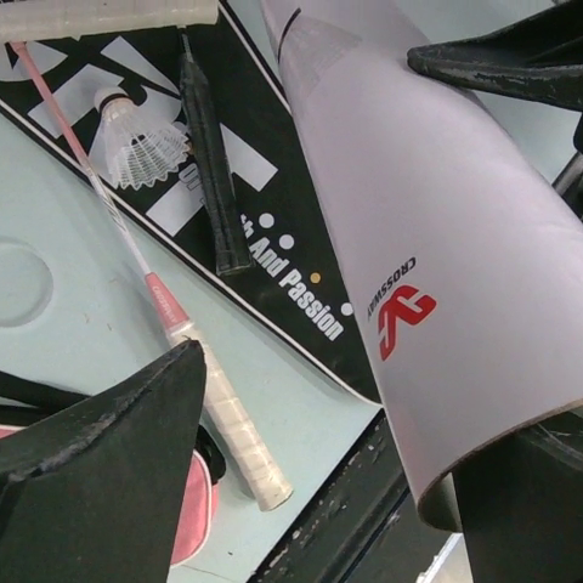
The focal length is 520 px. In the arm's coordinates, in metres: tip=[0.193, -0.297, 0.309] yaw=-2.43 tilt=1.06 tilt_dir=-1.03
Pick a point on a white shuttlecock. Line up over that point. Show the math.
White shuttlecock: pixel (147, 145)
Where the gripper would land: (215, 366)
Gap right in the image ≈ -0.061 m
Gap up in the image ≈ 0.178 m
Image right, in the arm's axes = (cos(yaw), sin(yaw)) = (cos(-2.43), sin(-2.43)) = (-0.757, -0.653)
Image up, in the arm's axes = (-sin(yaw), cos(yaw)) = (0.653, -0.757)
Move = gap right × image right + gap up × image up = -0.061 × (-0.757, -0.653) + 0.178 × (0.653, -0.757) = (0.162, -0.095) m
New position = tip + move = (0.193, -0.297) + (0.162, -0.095) = (0.355, -0.392) m
Distance to move = √(0.162² + (-0.095)²) = 0.188 m
Lined up before the move (within 0.02 m)? 0.188 ≥ 0.02, so no
